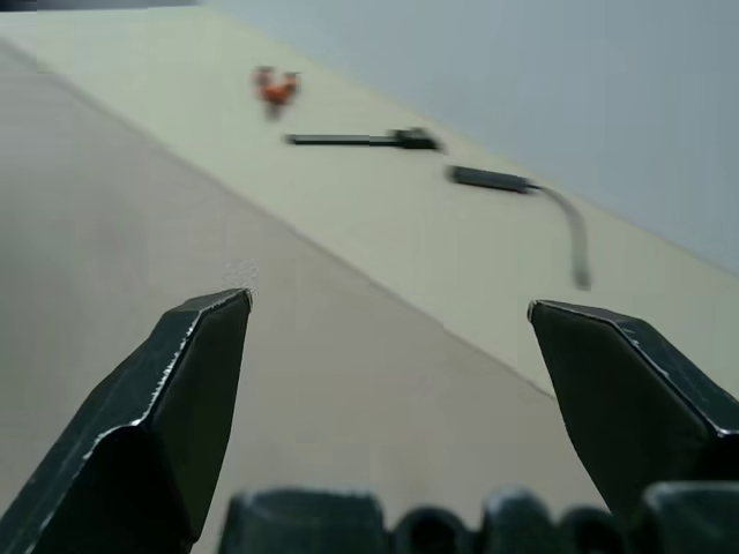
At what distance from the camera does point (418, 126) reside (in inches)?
26.57

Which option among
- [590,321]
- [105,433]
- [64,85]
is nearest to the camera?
[105,433]

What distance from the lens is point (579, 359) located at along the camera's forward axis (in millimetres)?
84

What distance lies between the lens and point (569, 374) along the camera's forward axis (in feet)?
0.288

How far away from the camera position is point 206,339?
7.4cm

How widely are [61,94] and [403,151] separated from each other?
0.410 meters

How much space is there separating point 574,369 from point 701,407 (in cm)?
2.7

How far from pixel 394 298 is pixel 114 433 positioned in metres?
0.334

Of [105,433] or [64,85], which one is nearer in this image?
[105,433]

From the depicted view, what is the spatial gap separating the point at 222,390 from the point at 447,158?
60.5 centimetres

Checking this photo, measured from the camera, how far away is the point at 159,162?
0.450 metres

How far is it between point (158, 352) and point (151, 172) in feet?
1.382

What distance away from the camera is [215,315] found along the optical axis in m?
0.079

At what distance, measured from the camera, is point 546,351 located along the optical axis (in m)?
0.098

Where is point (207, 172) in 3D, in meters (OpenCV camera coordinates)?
(-0.158, -0.104, 0.458)

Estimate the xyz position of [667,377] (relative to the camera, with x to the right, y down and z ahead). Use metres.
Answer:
(0.042, 0.014, 0.064)

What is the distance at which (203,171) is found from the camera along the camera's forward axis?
457 mm

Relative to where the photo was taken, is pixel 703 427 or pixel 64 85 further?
pixel 64 85

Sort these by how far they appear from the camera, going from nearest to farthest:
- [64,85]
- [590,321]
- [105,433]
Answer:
[105,433]
[590,321]
[64,85]

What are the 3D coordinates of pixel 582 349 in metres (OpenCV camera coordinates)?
(0.039, 0.013, 0.083)

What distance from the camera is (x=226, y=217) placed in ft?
1.341

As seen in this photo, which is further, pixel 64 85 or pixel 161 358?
pixel 64 85
